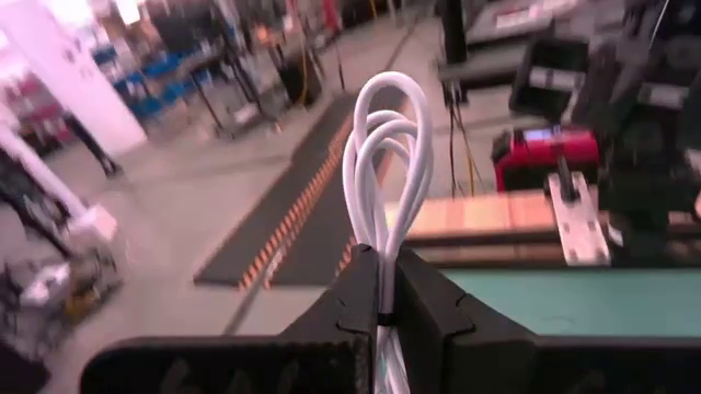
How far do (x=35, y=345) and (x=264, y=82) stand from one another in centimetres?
333.6

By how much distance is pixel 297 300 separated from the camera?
71.09 inches

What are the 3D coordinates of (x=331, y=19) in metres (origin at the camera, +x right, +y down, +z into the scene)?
(-0.304, -2.467, 4.804)

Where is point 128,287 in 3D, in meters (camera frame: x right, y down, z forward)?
(-1.559, 0.604, 2.437)

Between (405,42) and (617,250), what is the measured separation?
5013mm

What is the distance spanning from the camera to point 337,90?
436.9 centimetres

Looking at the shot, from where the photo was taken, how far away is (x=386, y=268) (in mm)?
95

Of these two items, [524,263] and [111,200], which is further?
[111,200]

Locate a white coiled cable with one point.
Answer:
(386, 164)

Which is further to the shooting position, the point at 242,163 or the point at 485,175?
the point at 242,163

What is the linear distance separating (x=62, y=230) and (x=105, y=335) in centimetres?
135.2

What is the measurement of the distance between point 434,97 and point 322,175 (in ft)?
4.49

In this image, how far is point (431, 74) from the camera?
368.9 cm

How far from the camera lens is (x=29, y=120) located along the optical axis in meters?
4.20

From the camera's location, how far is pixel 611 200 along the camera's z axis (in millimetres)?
387

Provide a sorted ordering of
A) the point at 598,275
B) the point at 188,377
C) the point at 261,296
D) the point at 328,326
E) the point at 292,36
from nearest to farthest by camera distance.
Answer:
the point at 188,377, the point at 328,326, the point at 598,275, the point at 261,296, the point at 292,36

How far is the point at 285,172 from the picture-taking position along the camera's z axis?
3.03m

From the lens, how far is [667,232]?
0.42m
